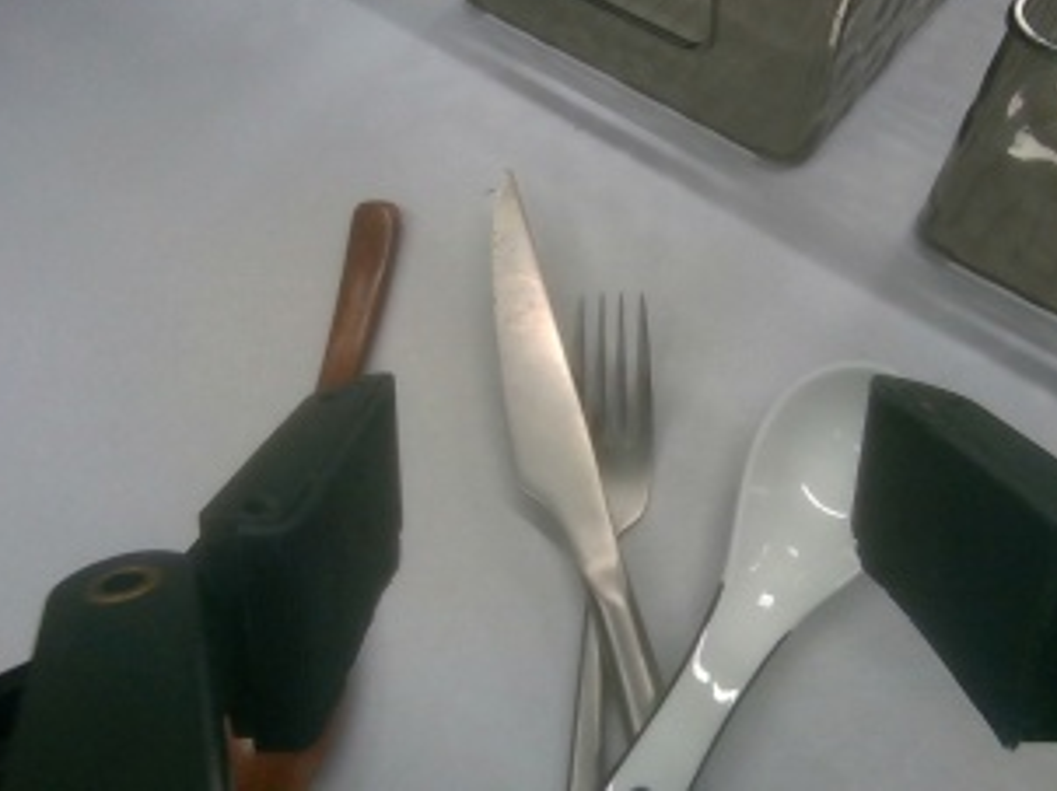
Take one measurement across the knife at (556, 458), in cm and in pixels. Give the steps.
Actual size ≈ 1.9 cm
Opposite edges: (521, 469), (591, 449)
Size in the image = √((591 - 521)² + (469 - 449)²) = 73 px
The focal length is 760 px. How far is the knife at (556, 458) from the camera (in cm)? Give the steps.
Distance = focal length × actual size / size in the image = 760 × 1.9 / 73 = 19.8 cm
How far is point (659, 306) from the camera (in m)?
0.23
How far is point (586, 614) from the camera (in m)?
0.19
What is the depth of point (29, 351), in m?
0.24
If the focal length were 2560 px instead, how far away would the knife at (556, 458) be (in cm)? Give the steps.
Distance = focal length × actual size / size in the image = 2560 × 1.9 / 73 = 66.6 cm
